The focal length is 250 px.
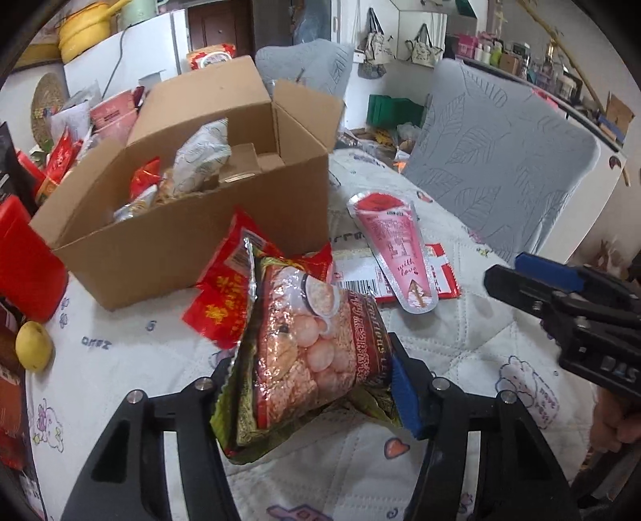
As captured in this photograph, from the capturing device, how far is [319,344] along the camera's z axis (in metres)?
0.075

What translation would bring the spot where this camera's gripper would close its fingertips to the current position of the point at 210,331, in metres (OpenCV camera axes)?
(-0.065, 0.001, 0.003)

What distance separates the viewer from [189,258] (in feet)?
0.543

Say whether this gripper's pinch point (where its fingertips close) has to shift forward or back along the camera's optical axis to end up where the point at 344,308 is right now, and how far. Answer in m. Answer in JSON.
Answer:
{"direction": "back", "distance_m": 0.044}

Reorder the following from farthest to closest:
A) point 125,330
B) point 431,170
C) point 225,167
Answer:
point 431,170
point 225,167
point 125,330

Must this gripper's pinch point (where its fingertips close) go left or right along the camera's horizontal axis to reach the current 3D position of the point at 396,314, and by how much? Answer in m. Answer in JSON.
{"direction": "right", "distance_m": 0.056}

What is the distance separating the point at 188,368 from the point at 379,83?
2.288 m

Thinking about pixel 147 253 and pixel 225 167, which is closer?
pixel 147 253

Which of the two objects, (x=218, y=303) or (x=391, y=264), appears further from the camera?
(x=391, y=264)

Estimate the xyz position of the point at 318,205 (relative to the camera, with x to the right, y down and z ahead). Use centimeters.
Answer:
(0.0, -4.9, 17.8)

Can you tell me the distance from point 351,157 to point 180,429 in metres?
0.352

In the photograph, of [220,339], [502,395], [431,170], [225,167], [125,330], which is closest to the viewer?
[502,395]

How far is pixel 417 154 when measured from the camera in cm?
53.7

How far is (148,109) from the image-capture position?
0.277m

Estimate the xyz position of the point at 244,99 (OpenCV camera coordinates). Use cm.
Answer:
(-11.0, -25.0, 28.4)

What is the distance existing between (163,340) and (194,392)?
12.3cm

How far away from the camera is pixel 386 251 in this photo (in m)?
0.189

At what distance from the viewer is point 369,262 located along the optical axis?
7.78 inches

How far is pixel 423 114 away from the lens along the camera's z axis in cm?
167.9

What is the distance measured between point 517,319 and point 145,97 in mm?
674

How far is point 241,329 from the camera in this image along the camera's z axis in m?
0.146

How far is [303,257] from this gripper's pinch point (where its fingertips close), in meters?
0.075

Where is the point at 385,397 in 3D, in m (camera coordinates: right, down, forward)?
(0.030, 0.058, 0.099)

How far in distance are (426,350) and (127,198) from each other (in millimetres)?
381

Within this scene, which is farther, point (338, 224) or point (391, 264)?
point (338, 224)

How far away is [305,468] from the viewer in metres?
0.110

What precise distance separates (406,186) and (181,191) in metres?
0.269
